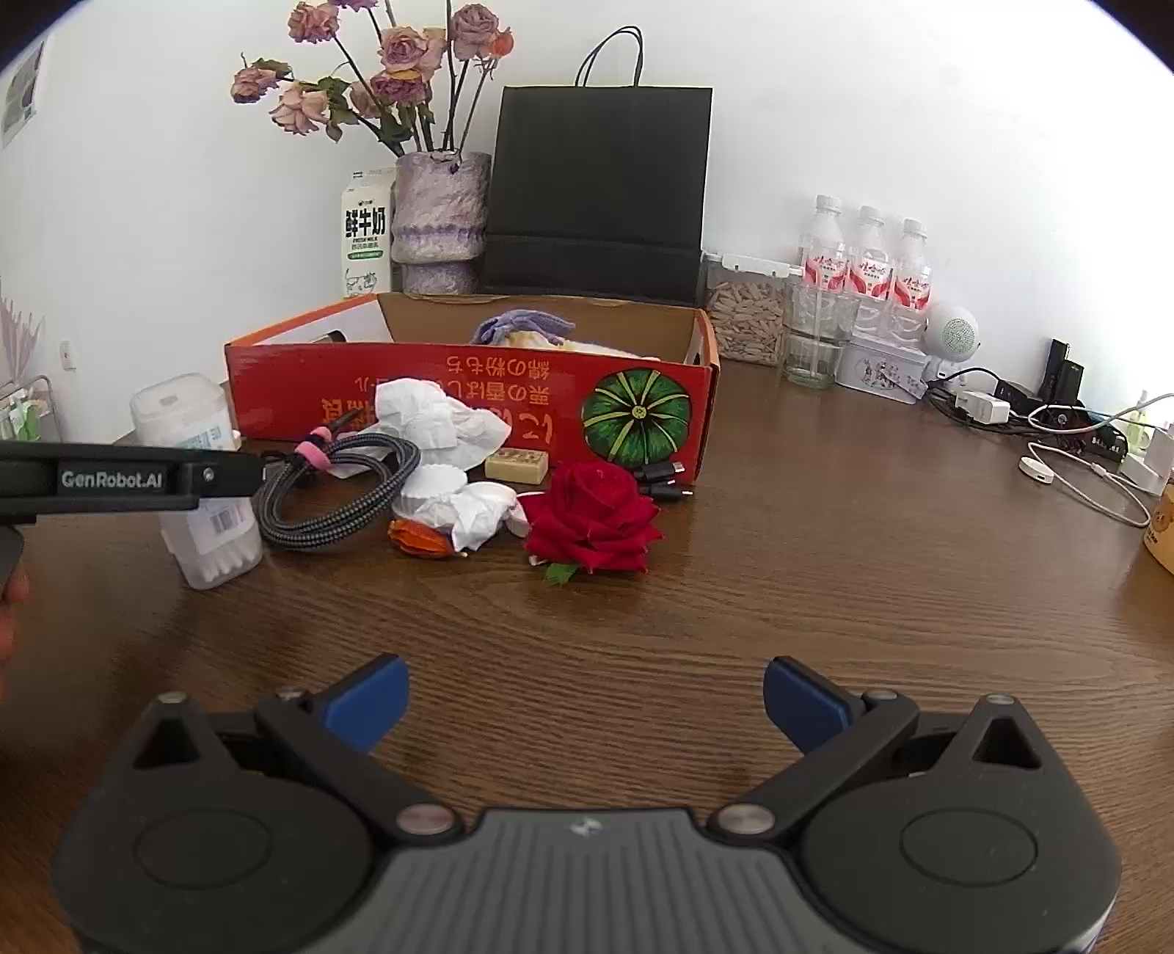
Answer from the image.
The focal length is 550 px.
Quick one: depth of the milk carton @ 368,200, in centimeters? 58.8 cm
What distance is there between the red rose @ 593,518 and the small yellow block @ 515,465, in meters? 0.089 m
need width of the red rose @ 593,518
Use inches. 2.1 in
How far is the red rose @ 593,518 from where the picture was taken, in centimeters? 22.0 cm
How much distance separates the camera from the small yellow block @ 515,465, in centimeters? 29.2 cm
